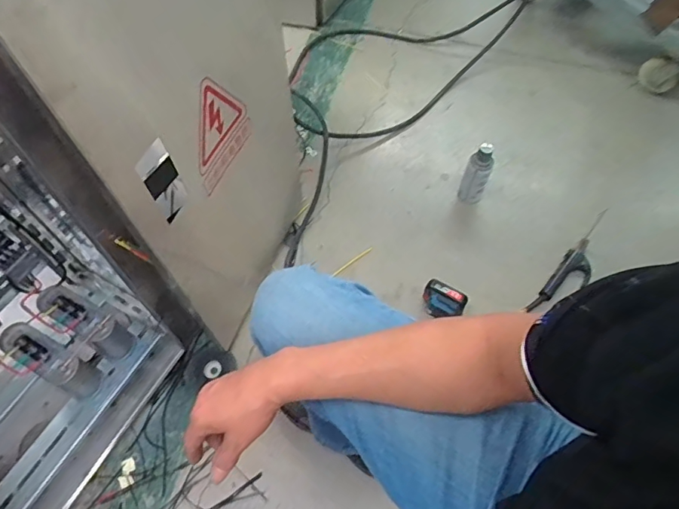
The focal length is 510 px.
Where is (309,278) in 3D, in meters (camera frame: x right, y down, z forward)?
(-0.035, 0.027, 0.584)

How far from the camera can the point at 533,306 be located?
1149 mm

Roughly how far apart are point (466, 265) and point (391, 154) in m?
0.356

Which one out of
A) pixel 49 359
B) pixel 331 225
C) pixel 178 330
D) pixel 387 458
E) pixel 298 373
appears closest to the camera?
pixel 298 373

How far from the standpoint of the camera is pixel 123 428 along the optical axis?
0.992 meters

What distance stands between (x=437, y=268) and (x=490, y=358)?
0.765m

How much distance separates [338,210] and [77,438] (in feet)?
2.461

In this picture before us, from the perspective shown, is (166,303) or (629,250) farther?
(629,250)

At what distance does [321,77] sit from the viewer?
58.53 inches

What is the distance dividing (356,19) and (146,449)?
136.0cm

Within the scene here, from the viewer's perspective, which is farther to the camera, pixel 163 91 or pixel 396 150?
pixel 396 150

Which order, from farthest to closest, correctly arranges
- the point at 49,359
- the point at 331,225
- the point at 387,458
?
the point at 331,225
the point at 49,359
the point at 387,458

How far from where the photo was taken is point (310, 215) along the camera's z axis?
125.6 centimetres

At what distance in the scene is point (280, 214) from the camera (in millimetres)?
1174

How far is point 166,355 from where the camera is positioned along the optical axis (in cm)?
105.8

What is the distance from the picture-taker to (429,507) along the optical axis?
55.3cm

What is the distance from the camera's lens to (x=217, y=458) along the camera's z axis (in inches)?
21.82

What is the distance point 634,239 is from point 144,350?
4.055ft

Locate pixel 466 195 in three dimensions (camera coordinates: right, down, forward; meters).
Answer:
(0.327, -0.152, 1.302)

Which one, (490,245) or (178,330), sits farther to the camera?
(490,245)

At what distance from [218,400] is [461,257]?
865 mm

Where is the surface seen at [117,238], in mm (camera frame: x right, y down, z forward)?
(-322, -24, 735)

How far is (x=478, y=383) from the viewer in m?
0.495
